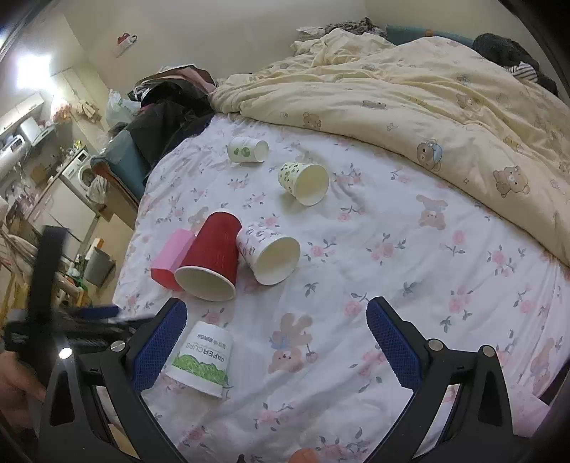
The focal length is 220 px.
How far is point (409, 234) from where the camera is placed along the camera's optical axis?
0.256 m

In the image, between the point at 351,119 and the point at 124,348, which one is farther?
the point at 351,119

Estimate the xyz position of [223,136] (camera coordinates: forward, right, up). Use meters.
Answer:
(0.647, -0.173, 0.325)

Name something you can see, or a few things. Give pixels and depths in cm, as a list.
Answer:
- pink cup (171, 258): 31.5 cm
- patterned white cup (269, 253): 27.5 cm
- red cup (210, 254): 27.2 cm
- floral bedsheet (409, 256): 24.0 cm

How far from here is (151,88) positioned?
85.1cm

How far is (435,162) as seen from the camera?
0.878 ft

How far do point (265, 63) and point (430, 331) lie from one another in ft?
5.296

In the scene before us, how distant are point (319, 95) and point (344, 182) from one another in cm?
27.3

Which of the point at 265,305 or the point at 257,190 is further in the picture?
the point at 257,190

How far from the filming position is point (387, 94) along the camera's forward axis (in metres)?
0.380

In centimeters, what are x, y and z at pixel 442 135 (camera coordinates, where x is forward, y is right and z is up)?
(25.6, 27.4, 16.7)

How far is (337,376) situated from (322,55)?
1.275m

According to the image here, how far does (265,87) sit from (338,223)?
0.576m

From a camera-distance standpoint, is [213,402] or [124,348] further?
[213,402]

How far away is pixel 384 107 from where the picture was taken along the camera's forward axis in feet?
1.165

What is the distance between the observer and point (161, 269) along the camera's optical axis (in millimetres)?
301

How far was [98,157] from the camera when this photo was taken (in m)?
0.449

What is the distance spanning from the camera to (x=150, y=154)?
25.18 inches
